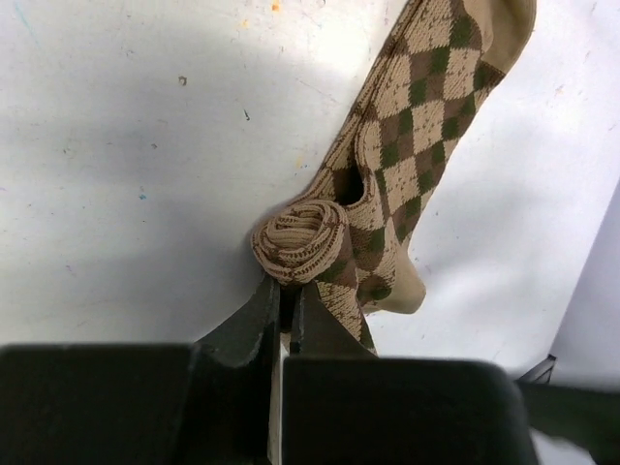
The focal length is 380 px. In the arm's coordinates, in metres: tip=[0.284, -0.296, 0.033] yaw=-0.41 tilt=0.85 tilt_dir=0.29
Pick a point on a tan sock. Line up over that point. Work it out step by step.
Tan sock: at (341, 236)
Spot straight below the gripper: (256, 258)
Gap right in the image ≈ 0.015 m
Gap up in the image ≈ 0.018 m
Image right, in the arm's axes = (cos(yaw), sin(yaw)) = (cos(-0.41), sin(-0.41)) = (0.917, -0.399)
Image up, in the arm's axes = (-sin(yaw), cos(yaw)) = (0.399, 0.917)
Move = gap right · image right + gap up · image up = 0.015 · (0.917, -0.399) + 0.018 · (0.399, 0.917) = (0.021, 0.011) m
Goal = tip + move = (0.284, -0.296) + (0.021, 0.011) = (0.305, -0.285) m
Distance to move = √(0.021² + 0.011²) = 0.024 m
Lined up already (within 0.02 m)? 0.024 ≥ 0.02, so no
